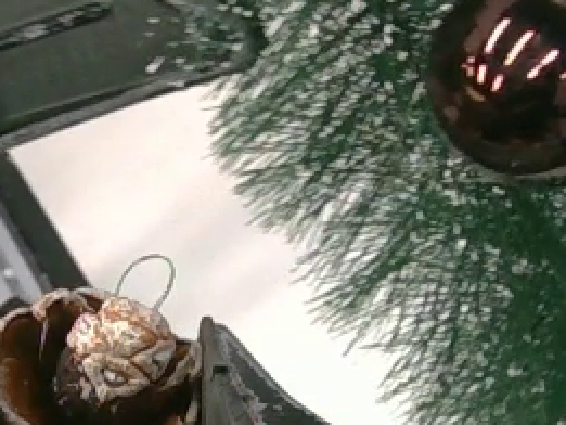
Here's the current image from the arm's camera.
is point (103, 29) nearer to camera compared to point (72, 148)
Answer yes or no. yes
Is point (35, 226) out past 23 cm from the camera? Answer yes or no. yes
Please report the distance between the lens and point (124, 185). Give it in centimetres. 54.5 cm
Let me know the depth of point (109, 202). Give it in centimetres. 54.4 cm
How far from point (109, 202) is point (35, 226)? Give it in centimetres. 6.0 cm
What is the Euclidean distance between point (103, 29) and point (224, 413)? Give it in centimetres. 11.3 cm
